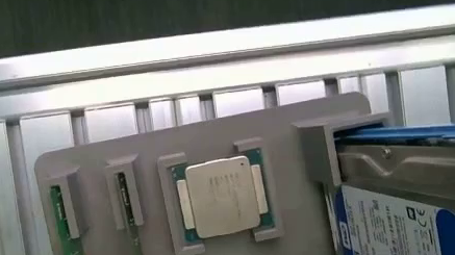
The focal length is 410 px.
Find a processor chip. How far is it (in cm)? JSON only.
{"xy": [220, 184], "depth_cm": 23.6}
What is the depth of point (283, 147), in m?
0.251
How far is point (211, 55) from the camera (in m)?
0.255
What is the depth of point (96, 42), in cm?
108.8
